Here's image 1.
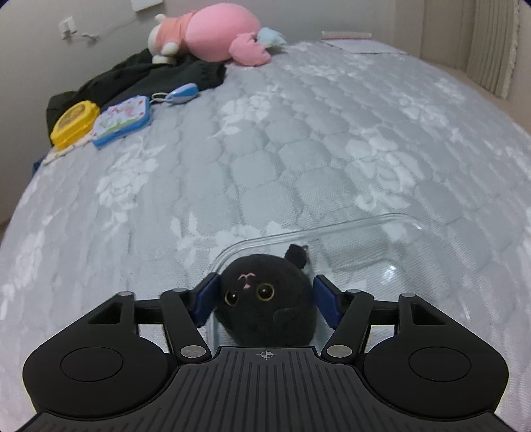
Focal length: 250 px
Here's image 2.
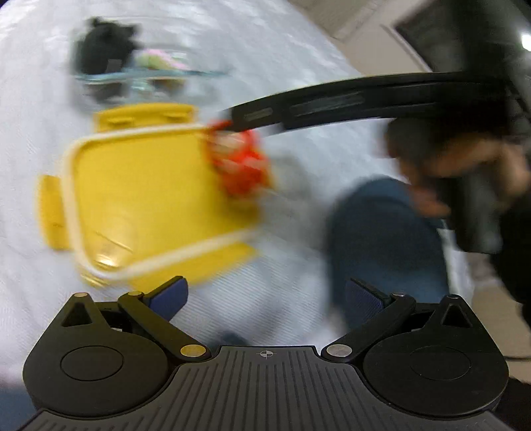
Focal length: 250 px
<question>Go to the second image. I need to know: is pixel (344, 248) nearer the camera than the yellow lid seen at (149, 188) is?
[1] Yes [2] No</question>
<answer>2</answer>
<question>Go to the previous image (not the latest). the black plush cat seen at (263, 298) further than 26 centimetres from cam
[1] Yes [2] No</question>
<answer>2</answer>
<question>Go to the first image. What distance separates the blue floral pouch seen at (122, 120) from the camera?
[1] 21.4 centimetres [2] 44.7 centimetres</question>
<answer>2</answer>
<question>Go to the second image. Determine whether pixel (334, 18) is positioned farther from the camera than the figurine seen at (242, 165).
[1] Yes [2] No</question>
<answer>1</answer>
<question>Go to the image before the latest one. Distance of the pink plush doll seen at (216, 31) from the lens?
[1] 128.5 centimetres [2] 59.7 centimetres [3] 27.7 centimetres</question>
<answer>2</answer>
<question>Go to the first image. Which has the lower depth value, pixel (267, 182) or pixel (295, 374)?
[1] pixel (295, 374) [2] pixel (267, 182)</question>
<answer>1</answer>
